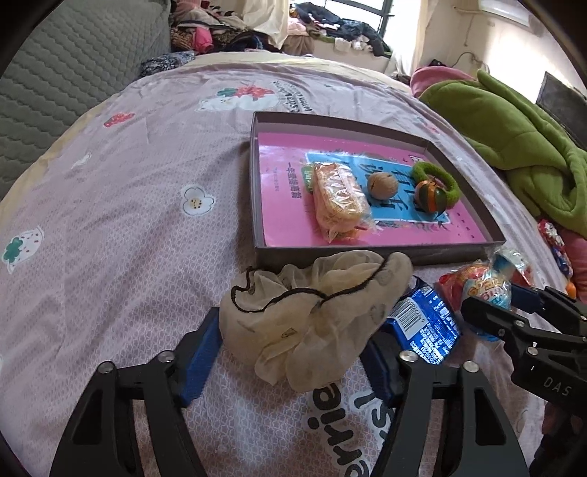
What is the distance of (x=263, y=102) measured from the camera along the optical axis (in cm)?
34.4

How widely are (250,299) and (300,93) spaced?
18.32 inches

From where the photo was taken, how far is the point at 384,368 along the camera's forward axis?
70mm

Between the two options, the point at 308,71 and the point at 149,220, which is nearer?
the point at 149,220

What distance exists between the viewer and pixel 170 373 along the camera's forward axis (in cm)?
6.6

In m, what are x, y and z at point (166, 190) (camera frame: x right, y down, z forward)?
(-0.116, -0.057, 0.186)

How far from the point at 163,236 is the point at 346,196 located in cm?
14.9

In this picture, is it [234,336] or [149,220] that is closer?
[234,336]

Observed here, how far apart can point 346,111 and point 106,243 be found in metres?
0.45

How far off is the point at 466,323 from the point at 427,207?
144mm

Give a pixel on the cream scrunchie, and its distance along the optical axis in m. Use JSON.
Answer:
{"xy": [312, 312], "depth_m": 0.094}

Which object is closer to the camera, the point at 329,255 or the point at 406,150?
the point at 329,255

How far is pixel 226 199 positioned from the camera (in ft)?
0.63

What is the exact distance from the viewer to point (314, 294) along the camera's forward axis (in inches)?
3.87

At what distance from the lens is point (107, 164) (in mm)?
203

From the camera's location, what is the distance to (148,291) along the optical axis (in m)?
0.13

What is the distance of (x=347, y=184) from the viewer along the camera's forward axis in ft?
0.62

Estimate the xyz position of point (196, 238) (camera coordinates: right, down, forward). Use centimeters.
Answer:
(-7.0, -1.0, 16.1)
